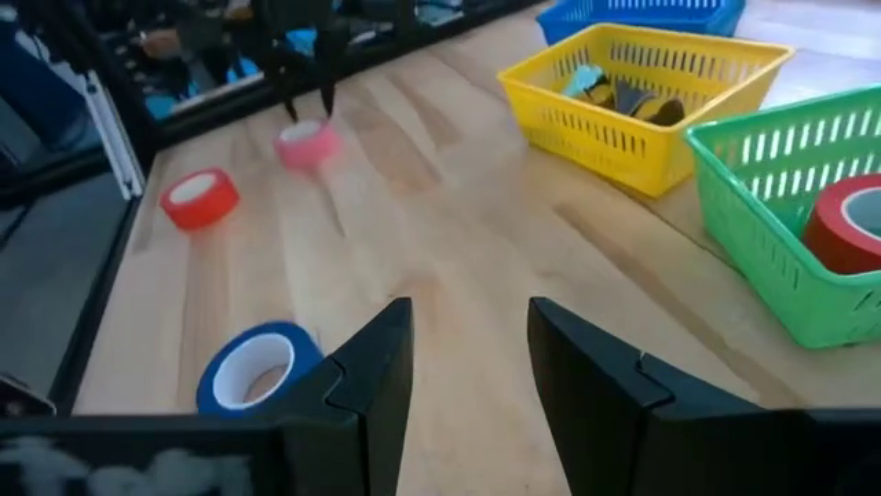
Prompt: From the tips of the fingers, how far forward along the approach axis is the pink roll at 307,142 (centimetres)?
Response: 33 cm forward.

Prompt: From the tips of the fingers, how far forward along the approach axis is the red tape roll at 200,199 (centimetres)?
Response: 27 cm forward.

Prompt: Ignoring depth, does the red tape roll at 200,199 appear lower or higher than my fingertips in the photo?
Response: In the photo, the red tape roll at 200,199 appears higher than the fingertips.

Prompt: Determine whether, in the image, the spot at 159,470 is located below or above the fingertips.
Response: In the image, the spot at 159,470 is below the fingertips.

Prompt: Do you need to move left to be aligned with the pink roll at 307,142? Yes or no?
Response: yes

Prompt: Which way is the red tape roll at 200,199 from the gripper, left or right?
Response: The red tape roll at 200,199? left.

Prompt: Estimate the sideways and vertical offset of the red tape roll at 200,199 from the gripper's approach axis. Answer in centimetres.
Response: You'd move 22 cm left and 4 cm down.

